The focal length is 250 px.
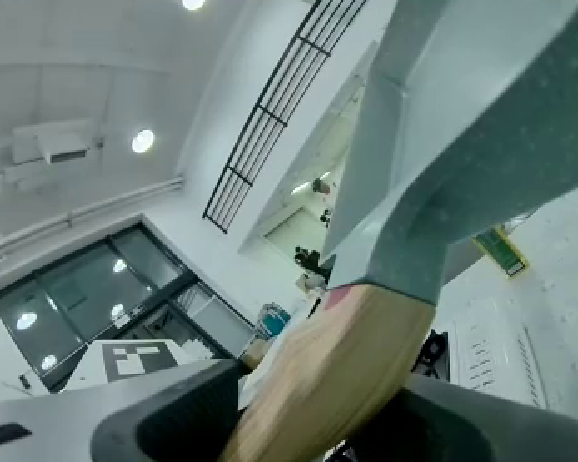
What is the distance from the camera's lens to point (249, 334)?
5.245 m

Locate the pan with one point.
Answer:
(517, 85)

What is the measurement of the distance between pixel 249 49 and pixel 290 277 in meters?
5.501

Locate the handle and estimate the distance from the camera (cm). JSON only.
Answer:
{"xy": [323, 384], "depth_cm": 14.0}

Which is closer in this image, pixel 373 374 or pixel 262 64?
pixel 373 374

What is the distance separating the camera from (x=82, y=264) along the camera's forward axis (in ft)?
14.187

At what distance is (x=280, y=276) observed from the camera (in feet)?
21.357

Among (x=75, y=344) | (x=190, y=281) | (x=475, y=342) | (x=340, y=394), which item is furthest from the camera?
(x=190, y=281)

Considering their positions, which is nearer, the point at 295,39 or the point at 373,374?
the point at 373,374

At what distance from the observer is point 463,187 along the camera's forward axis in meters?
0.147

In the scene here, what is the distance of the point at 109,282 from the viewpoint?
14.482 ft

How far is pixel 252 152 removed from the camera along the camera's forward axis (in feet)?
17.765

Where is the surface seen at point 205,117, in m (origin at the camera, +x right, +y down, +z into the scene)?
(-1.985, -2.710, 5.610)

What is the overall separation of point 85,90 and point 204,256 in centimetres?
429.1

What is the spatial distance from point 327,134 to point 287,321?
3986 millimetres

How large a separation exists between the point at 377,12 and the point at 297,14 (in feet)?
5.128

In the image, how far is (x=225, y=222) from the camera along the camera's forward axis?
6.361 m

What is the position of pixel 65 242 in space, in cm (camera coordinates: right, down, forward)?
(-440.7, 19.4, 404.2)

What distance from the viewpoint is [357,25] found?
3.517m
